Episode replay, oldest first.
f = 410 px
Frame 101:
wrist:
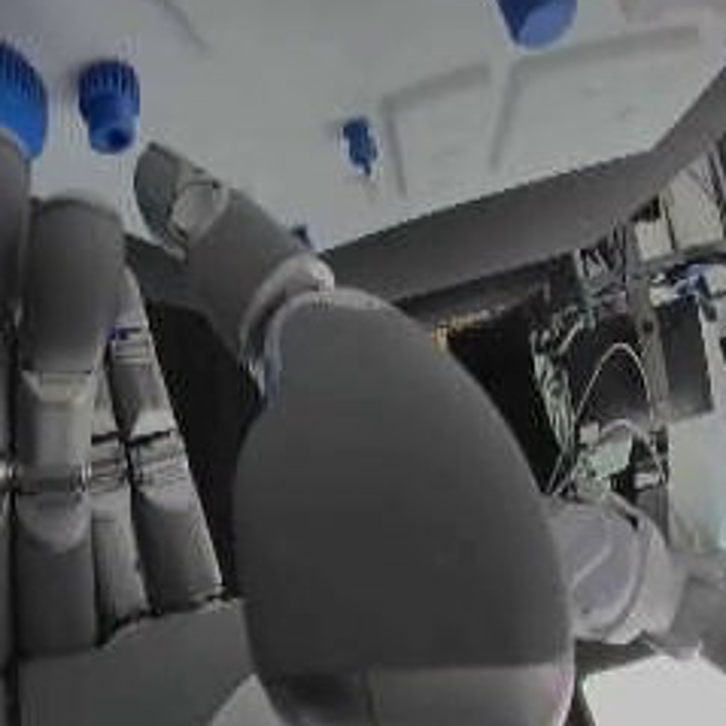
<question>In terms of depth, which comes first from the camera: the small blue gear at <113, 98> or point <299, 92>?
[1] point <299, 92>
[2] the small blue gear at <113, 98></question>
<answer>2</answer>
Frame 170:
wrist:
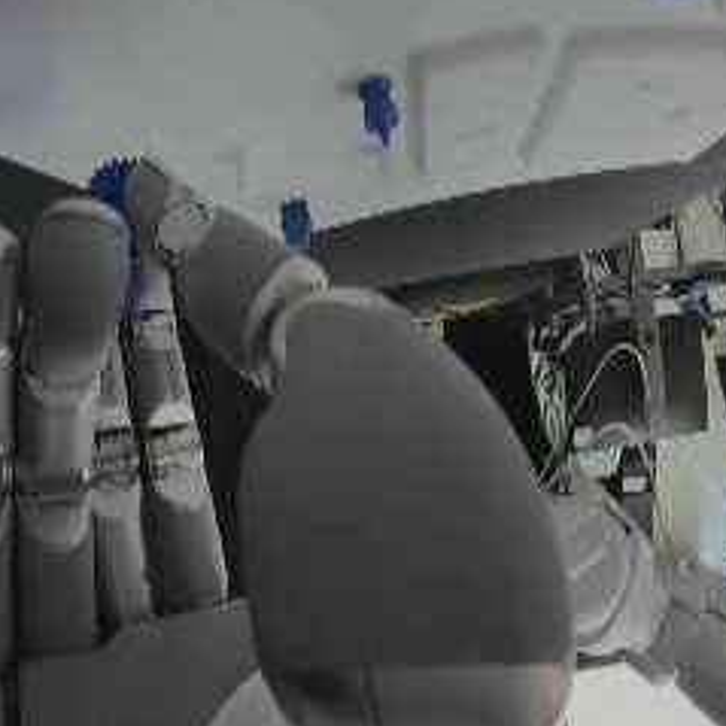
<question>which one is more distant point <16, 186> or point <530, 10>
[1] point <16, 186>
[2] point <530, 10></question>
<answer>1</answer>
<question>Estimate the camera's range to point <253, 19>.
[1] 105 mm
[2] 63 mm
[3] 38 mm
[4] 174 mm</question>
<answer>1</answer>
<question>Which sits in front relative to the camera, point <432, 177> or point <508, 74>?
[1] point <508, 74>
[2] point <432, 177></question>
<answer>1</answer>
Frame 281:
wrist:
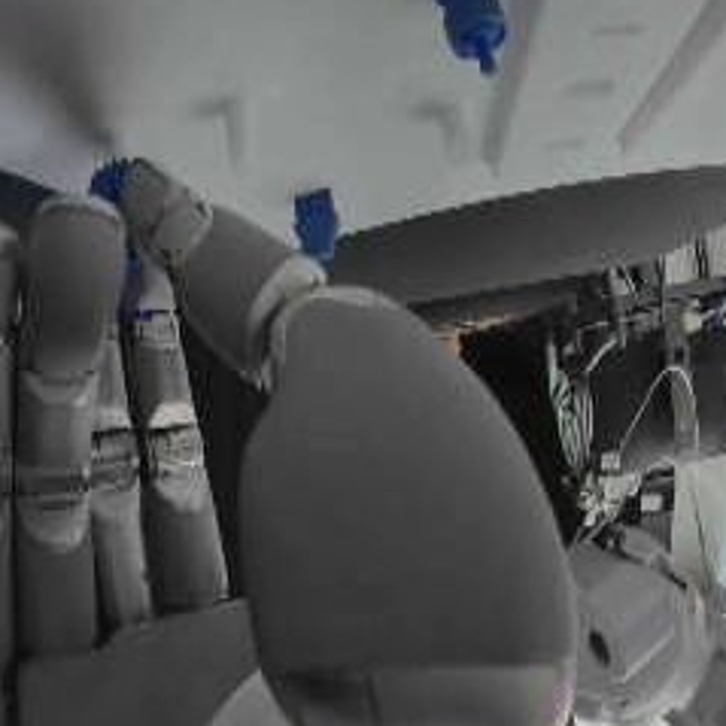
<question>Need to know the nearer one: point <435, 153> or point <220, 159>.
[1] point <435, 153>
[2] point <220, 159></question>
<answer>2</answer>
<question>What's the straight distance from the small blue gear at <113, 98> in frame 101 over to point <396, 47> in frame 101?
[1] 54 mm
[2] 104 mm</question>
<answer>2</answer>
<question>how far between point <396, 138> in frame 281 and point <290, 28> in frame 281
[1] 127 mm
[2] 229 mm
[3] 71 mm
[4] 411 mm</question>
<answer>3</answer>
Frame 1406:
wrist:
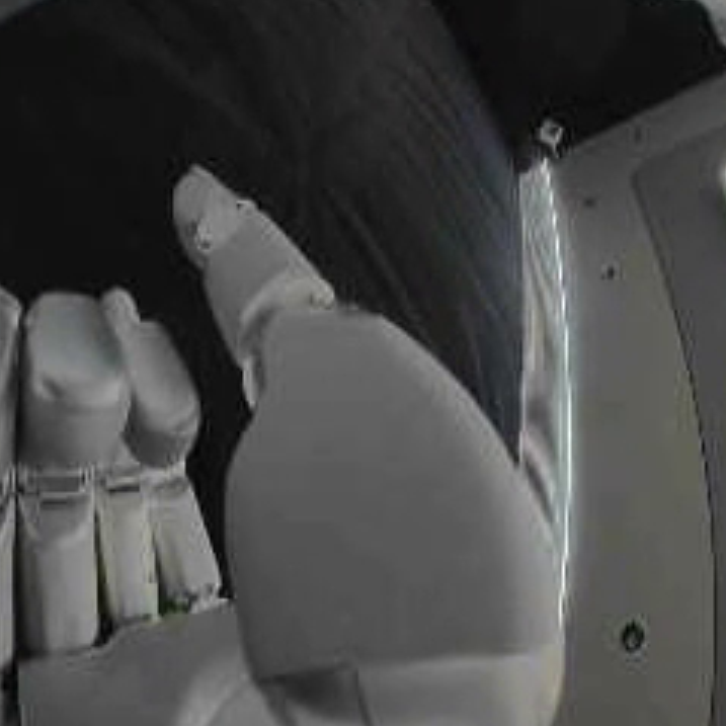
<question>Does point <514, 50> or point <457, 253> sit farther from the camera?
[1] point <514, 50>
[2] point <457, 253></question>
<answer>1</answer>
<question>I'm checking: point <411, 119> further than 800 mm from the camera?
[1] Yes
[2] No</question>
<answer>1</answer>
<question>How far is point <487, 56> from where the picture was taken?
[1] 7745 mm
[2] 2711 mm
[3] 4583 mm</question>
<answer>2</answer>
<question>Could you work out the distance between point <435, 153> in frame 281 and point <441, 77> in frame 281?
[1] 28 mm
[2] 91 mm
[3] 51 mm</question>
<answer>3</answer>
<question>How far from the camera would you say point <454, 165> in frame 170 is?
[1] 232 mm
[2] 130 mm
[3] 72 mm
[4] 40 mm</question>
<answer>1</answer>
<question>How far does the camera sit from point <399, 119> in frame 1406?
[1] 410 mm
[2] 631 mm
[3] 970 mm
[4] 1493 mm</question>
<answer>4</answer>
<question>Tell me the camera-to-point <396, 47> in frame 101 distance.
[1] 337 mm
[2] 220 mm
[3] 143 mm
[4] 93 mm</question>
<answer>3</answer>
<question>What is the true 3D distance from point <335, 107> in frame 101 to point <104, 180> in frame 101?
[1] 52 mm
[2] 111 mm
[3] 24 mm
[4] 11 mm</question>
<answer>2</answer>
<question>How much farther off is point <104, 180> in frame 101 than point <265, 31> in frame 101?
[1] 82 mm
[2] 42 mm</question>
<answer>2</answer>
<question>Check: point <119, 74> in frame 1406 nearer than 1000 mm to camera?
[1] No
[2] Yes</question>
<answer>2</answer>
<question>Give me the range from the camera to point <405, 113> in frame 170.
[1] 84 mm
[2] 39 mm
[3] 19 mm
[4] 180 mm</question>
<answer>4</answer>
